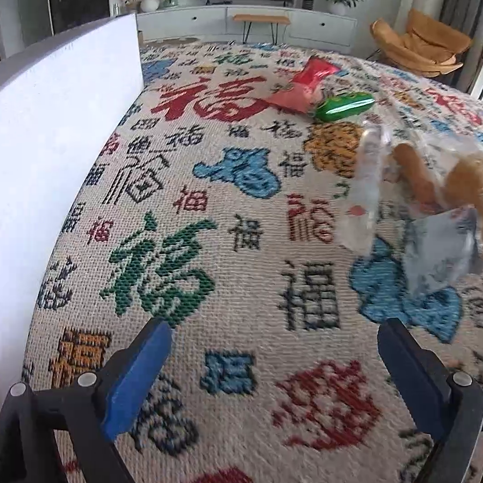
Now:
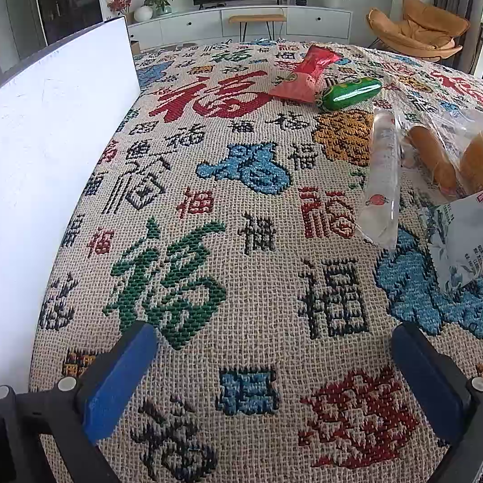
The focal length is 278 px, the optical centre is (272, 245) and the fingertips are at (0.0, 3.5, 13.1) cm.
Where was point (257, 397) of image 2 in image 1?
[237, 379]
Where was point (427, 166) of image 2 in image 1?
[409, 182]
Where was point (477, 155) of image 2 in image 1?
[460, 176]
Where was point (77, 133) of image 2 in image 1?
[83, 126]
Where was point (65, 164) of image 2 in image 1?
[70, 154]
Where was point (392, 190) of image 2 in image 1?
[372, 202]
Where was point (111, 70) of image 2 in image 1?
[117, 67]
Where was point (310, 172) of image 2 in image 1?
[298, 180]
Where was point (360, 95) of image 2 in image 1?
[352, 109]
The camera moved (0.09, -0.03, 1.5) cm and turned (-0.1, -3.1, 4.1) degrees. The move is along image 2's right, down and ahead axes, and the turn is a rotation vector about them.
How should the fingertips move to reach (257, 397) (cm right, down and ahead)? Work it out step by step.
Match in image 1: (237, 379)
Lens distortion: too large to triangulate
Depth by eye: about 9.6 cm
Right of the camera: about -0.6 cm
Down from the camera: about 5.9 cm
From the fingertips = (right, down, depth) - fingertips = (-0.6, 5.9, 9.6) - (0.0, 3.5, 13.1) = (-0.6, 2.4, -3.5) cm
Between the fingers? maybe
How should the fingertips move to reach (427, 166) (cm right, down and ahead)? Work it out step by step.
Match in image 1: (409, 182)
Lens distortion: too large to triangulate
Depth by eye: about 16.8 cm
Right of the camera: about 10.9 cm
Down from the camera: about -5.5 cm
From the fingertips = (right, down, depth) - fingertips = (10.9, -5.5, 16.8) - (0.0, 3.5, 13.1) = (10.9, -9.0, 3.7) cm
Between the fingers? no
